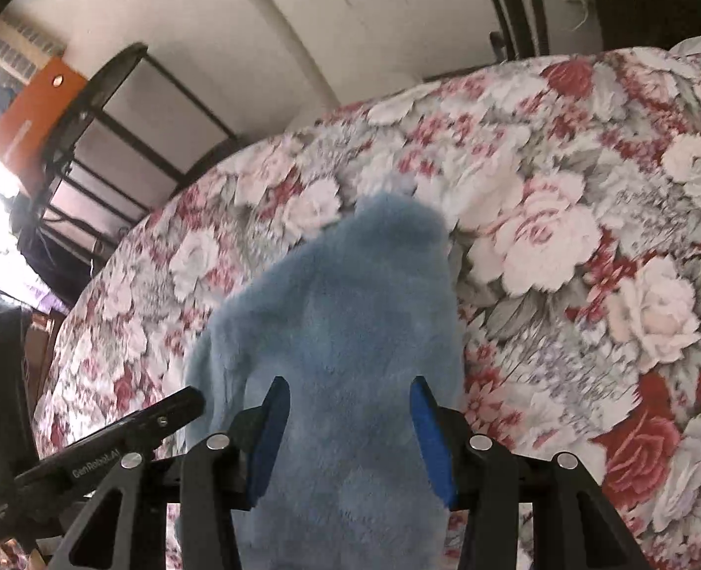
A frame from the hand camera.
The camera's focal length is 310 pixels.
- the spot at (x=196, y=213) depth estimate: 0.384 m
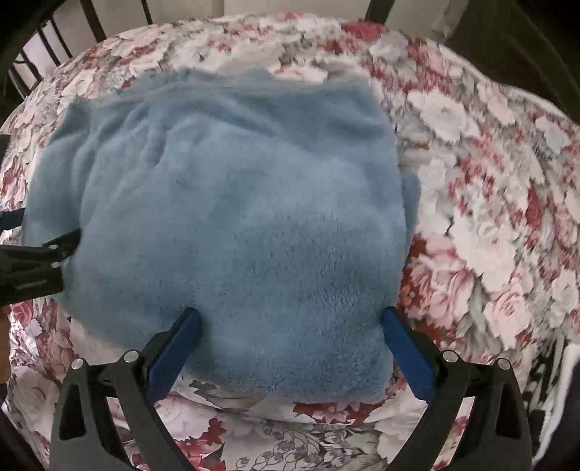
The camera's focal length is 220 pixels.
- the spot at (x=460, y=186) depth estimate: 0.160 m
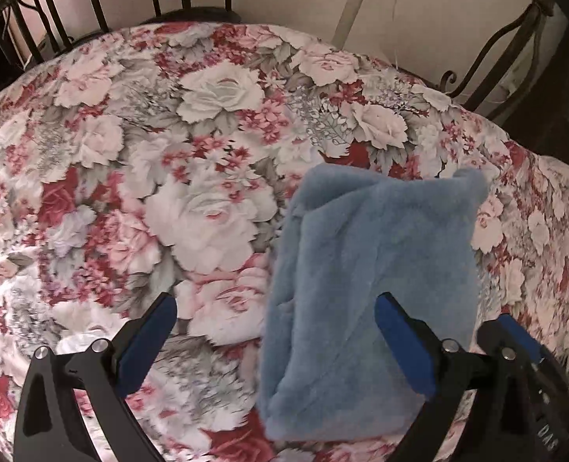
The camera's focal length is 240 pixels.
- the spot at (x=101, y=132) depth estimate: 0.196 m
